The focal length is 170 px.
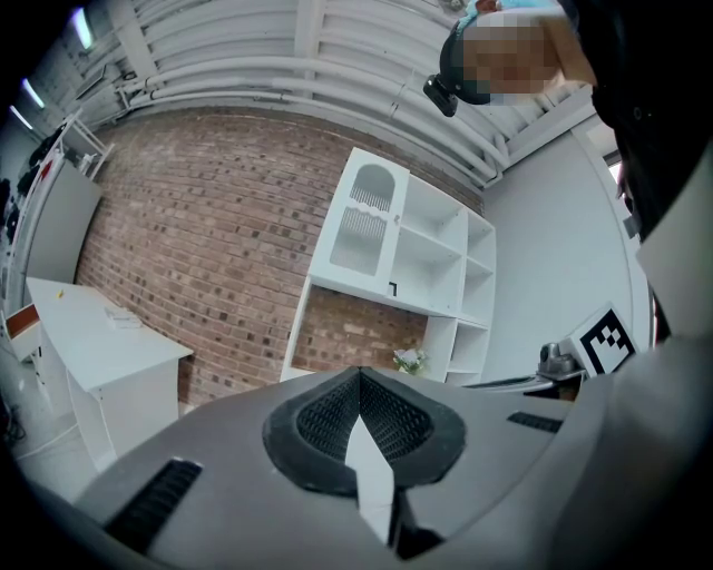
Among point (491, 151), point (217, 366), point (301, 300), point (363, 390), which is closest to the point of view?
point (363, 390)

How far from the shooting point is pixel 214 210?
2.468ft

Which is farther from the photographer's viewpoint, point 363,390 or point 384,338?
point 384,338

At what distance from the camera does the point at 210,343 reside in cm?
68.2

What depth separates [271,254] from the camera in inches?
32.45

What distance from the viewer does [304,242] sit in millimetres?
879

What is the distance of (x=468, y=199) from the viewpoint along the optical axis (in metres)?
1.307

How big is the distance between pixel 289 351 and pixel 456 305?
2.464 feet

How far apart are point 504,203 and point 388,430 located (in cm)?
185.9

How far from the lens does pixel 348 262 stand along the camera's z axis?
601 millimetres

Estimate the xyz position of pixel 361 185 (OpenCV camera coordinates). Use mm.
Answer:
(22, -413, 653)

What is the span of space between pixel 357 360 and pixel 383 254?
602 mm

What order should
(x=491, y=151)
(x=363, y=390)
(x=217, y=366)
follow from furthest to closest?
(x=491, y=151), (x=217, y=366), (x=363, y=390)

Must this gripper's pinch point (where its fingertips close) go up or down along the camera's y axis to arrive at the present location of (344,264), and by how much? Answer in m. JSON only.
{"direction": "up", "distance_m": 0.119}

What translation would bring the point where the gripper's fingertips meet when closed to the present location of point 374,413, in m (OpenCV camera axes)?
(0.002, 0.020, -0.030)

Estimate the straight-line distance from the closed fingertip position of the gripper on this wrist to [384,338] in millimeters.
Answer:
885

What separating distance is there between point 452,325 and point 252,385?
1.062 metres

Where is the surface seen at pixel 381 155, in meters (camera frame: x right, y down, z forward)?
(0.193, -0.979, 1.098)

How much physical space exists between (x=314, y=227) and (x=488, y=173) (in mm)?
1476

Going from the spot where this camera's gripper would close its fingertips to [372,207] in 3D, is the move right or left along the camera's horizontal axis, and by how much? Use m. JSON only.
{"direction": "right", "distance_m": 0.059}

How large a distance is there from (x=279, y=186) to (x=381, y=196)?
63.5 cm

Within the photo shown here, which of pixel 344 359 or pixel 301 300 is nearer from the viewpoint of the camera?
pixel 301 300

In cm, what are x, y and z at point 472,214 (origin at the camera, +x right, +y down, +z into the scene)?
(69.6, -41.0, 84.5)

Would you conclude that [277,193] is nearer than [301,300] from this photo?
No

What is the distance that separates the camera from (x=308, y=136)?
3.145 feet

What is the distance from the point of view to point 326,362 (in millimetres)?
838

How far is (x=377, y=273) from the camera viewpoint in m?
0.621
